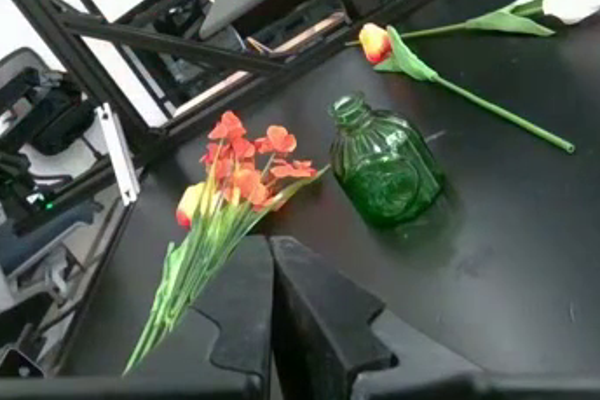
Prompt: How far is the thin green stem at (x=489, y=107) displaced sideways from the gripper fingers? Reply in plain English.
Response: 7.3 in right, approximately.

Prompt: distance left right from fingers to the green vase? Reply in plain English.
Response: Approximately 3.7 in right.

Prompt: If the end effector travels 30 in straight along where it's pointed, does it stop short of the thin green stem at (x=489, y=107)? True or false?
Response: False

